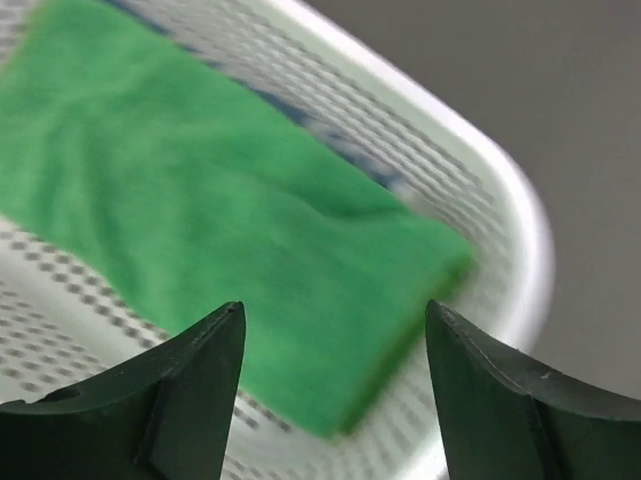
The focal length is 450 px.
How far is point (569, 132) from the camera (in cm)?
30.0
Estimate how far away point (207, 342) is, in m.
0.107
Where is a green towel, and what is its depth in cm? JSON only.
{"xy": [145, 164], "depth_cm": 25.7}
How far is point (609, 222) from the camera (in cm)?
29.4
